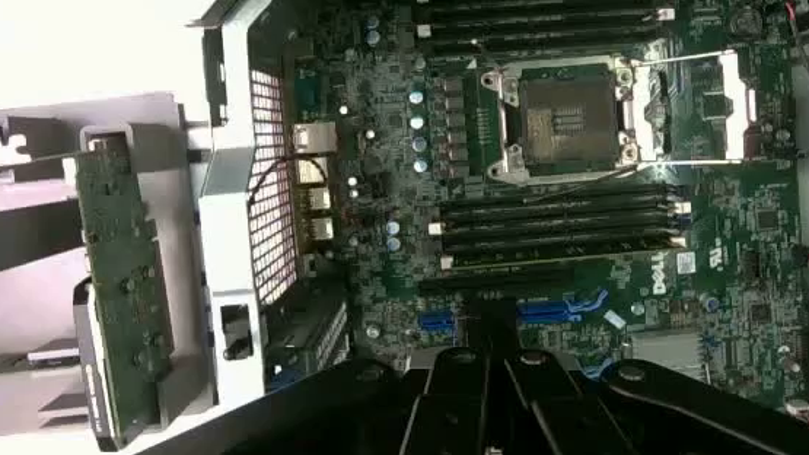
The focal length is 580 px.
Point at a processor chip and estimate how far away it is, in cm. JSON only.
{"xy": [569, 114], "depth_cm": 35.3}
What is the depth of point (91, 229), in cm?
28.7
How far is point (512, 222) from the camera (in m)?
0.35
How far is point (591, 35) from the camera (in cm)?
35.3
